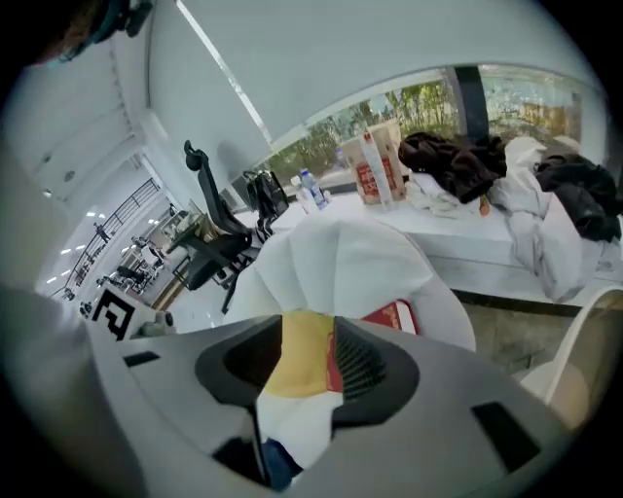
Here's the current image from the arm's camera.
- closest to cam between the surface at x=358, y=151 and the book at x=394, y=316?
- The book at x=394, y=316
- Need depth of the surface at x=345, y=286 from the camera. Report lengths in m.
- About 0.431 m
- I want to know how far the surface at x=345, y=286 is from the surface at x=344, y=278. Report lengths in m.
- About 0.025 m
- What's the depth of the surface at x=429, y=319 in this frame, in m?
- About 0.232 m
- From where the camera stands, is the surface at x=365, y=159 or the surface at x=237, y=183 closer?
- The surface at x=365, y=159
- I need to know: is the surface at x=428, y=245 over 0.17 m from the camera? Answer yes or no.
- Yes
